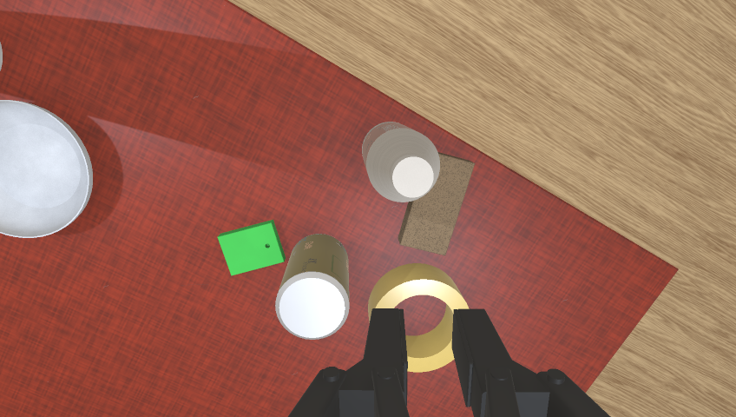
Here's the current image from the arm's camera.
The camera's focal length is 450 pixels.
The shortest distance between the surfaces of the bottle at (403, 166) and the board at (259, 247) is 120 mm.
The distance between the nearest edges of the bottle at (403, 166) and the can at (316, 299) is 85 mm.
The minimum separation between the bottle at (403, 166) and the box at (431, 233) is 5 mm.
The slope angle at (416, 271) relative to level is 90°.
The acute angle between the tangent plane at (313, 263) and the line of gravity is 0°.
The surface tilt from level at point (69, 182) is 0°.
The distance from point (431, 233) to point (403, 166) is 182 mm.
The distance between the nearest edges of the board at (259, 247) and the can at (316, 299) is 6 mm.
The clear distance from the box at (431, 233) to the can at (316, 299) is 60 mm.
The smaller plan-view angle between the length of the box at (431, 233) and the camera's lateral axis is 75°.
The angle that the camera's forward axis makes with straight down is 14°.
